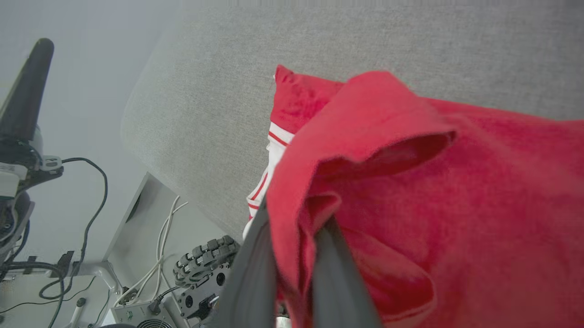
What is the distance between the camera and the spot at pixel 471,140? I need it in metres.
0.133 m from the camera.

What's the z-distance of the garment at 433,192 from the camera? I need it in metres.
Close to 0.141 m.

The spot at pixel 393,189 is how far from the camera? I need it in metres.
I'd estimate 0.147 m.

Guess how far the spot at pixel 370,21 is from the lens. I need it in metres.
Around 0.208 m.

